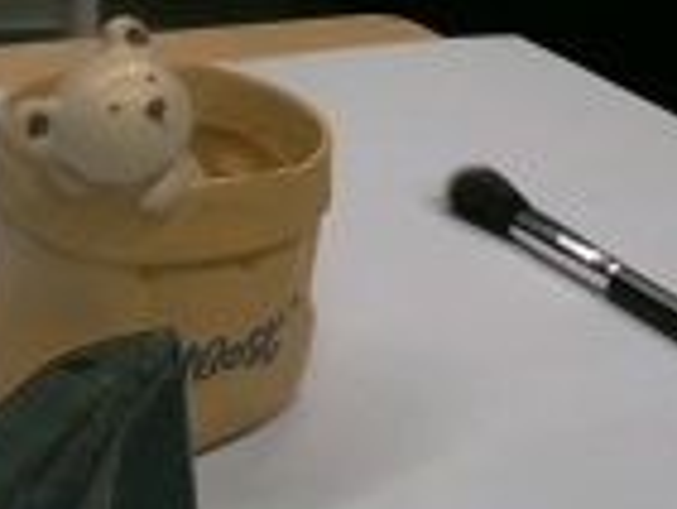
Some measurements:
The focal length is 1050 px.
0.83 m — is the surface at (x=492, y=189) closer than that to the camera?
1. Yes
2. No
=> 1
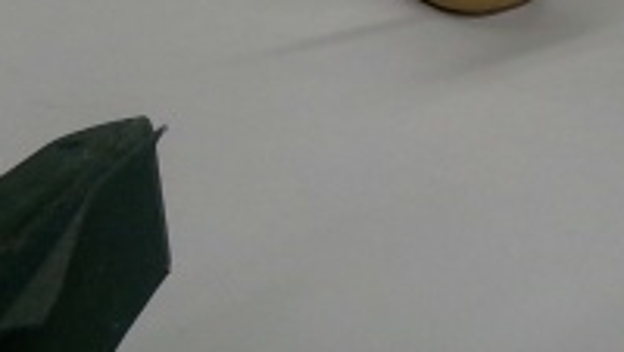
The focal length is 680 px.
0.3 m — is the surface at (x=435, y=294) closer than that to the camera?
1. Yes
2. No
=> 1
